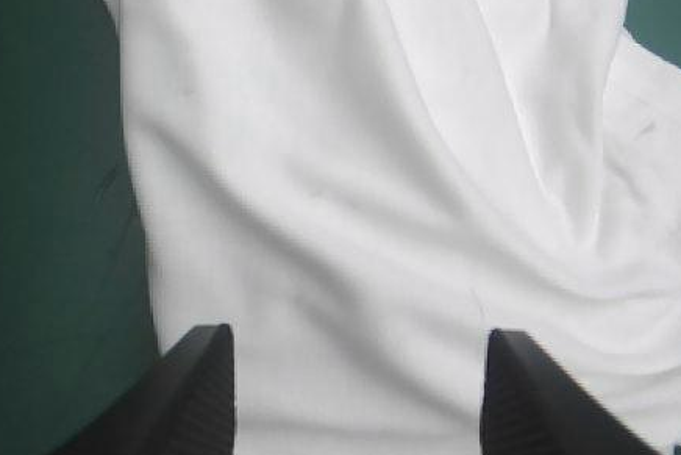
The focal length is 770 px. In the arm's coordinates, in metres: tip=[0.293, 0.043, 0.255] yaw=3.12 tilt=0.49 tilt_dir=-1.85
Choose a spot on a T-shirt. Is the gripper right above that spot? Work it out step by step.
T-shirt: pixel (370, 154)
Where the gripper would land: (295, 315)
Offset right in the picture ≈ 0.024 m
Offset up in the picture ≈ 0.057 m
Picture right, in the arm's axes = (cos(yaw), sin(yaw)) = (cos(3.12), sin(3.12)) = (-1.000, 0.022)
Picture up, in the arm's axes = (-sin(yaw), cos(yaw)) = (-0.022, -1.000)
Move = offset right × picture right + offset up × picture up = 0.024 × (-1.000, 0.022) + 0.057 × (-0.022, -1.000) = (-0.025, -0.056) m
Target = tip + move = (0.293, 0.043) + (-0.025, -0.056) = (0.268, -0.013) m
Length of the move = √((-0.025)² + (-0.056)²) = 0.061 m
Lined up (within 0.02 m)? 0.061 ≥ 0.02, so no
